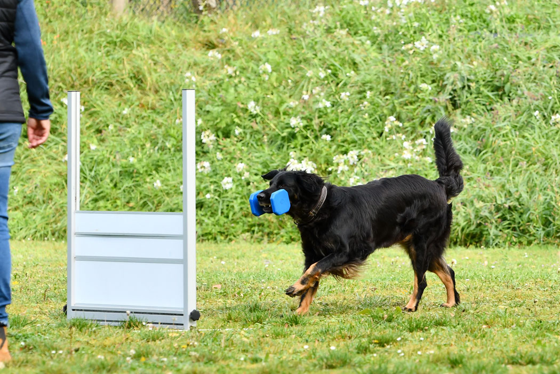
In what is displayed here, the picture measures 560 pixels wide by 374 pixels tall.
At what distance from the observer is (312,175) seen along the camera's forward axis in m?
9.34

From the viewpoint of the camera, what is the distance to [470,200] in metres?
16.2

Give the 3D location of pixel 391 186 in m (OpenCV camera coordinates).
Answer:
(0.85, 0.00, 9.97)

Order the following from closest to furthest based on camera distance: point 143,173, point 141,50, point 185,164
point 185,164
point 143,173
point 141,50

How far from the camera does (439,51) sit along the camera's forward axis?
19.3 m

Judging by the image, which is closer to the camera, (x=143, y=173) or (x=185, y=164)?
(x=185, y=164)

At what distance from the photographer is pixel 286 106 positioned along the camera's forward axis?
62.7ft

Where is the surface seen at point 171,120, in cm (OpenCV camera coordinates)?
(-166, -101, 1998)

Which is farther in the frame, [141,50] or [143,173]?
[141,50]

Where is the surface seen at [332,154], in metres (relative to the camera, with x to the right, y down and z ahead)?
(0.72, -0.44, 18.05)

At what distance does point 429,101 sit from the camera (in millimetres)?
18641

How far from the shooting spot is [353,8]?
73.4 feet

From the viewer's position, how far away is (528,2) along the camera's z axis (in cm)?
2141

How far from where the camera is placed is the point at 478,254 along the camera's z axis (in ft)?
48.6

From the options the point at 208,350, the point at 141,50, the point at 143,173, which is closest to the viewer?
the point at 208,350

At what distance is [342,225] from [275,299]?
1221 mm

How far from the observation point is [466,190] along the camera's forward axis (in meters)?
16.4

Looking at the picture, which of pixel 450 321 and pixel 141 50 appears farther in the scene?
pixel 141 50

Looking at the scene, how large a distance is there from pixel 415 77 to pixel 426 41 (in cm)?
85

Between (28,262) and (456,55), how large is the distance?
26.0ft

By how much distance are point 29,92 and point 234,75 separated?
14518 mm

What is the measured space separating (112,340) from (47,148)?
1331 cm

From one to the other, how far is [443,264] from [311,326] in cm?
211
